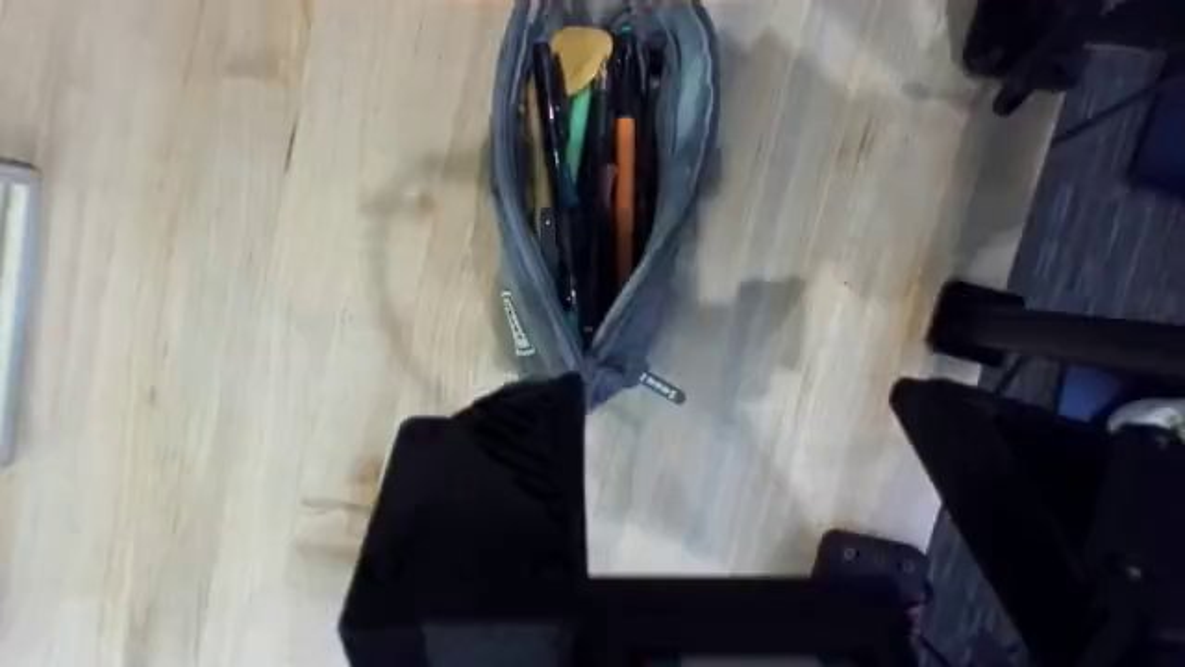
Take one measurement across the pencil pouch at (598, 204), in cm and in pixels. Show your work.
True span ≈ 9.5 cm
Edges: (497, 204), (695, 204)
Apparent span = 695 - 497 = 198 px
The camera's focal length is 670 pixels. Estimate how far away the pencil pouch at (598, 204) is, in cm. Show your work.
Depth = focal length * true span / apparent span = 670 * 9.5 / 198 = 32.1 cm
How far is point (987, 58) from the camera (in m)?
0.399
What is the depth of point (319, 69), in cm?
39.4
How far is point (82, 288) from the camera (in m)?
0.406
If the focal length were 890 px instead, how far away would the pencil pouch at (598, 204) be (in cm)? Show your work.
Depth = focal length * true span / apparent span = 890 * 9.5 / 198 = 42.7 cm
